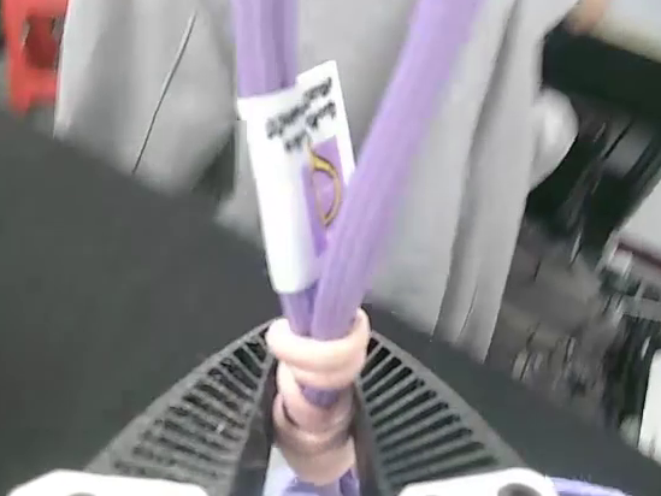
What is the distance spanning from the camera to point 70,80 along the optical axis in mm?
708

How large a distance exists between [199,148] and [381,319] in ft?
1.273

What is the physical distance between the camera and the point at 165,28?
664 mm

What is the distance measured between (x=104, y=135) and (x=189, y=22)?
20.3cm

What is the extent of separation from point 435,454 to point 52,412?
34.3cm

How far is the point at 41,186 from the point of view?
48.2cm

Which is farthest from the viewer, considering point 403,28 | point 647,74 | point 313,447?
point 647,74

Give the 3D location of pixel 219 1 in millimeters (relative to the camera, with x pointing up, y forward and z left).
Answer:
(286, 630, 128)

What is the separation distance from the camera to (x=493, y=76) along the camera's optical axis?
56.5 cm

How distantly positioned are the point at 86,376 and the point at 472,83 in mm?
438

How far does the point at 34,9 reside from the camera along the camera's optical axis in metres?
1.571

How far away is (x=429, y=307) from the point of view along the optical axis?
67.5cm

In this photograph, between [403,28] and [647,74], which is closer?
[403,28]

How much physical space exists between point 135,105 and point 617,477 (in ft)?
2.186

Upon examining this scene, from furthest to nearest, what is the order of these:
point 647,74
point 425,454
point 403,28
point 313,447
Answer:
point 647,74 → point 403,28 → point 313,447 → point 425,454

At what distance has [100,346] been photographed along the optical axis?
0.393 meters

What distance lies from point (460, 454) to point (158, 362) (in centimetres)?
34.1

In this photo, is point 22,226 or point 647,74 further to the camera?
point 647,74

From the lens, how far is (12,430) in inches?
13.68

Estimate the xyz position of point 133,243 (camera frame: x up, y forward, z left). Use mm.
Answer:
(4, 454, 162)

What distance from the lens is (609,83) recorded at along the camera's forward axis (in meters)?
1.338

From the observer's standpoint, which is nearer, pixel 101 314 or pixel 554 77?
pixel 101 314

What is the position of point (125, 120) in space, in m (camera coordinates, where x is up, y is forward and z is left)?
(0.170, 0.734, 0.273)
